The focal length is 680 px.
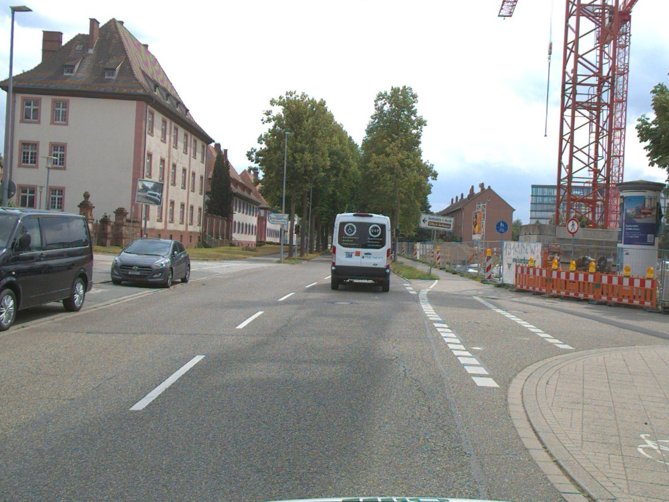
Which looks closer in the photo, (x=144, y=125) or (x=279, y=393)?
(x=279, y=393)

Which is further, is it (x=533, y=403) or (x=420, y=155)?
(x=420, y=155)

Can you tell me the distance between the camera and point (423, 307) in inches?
677

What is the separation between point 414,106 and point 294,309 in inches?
2207

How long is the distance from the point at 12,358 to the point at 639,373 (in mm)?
8121

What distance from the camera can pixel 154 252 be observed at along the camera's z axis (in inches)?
946

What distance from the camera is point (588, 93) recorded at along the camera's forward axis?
33.5 metres

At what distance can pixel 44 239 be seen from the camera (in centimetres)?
1261

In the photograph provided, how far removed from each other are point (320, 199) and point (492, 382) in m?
69.0

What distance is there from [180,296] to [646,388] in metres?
13.2

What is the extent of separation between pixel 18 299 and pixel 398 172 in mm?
50706

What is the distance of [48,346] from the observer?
9775 mm

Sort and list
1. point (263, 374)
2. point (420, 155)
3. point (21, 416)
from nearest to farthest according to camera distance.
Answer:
point (21, 416)
point (263, 374)
point (420, 155)

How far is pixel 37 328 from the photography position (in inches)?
457

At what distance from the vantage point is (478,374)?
8175mm

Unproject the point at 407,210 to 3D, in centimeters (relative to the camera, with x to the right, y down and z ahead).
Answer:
(743, -394, 6850)

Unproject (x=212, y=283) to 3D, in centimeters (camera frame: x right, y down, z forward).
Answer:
(-434, 110, 2420)

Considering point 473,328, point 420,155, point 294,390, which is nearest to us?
point 294,390

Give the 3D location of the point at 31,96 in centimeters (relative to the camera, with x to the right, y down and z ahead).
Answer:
(-2387, -1158, 5415)

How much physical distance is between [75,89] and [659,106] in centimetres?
4483

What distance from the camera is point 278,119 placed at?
53715 mm

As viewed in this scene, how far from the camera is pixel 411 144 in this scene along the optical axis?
67081 mm

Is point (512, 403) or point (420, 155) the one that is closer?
point (512, 403)
